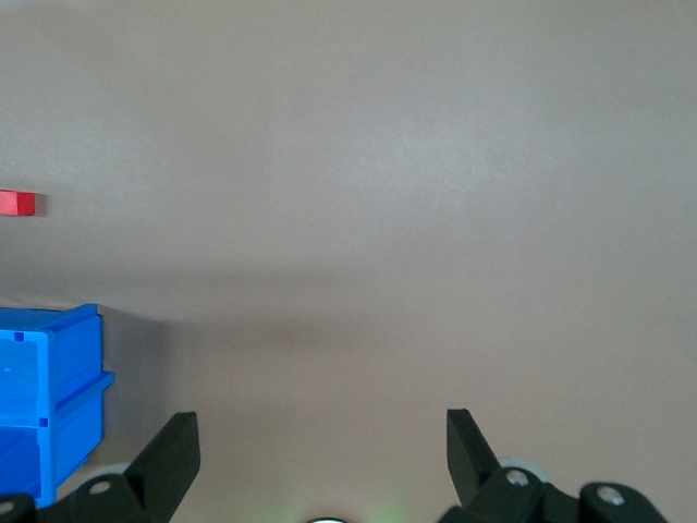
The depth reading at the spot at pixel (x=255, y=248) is sixty-seven centimetres.
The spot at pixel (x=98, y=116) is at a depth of sixty-five centimetres.
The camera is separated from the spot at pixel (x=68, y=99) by sixty-five centimetres.
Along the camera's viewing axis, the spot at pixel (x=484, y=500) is ten centimetres out.
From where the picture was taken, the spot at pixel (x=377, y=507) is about seventy-three centimetres away.
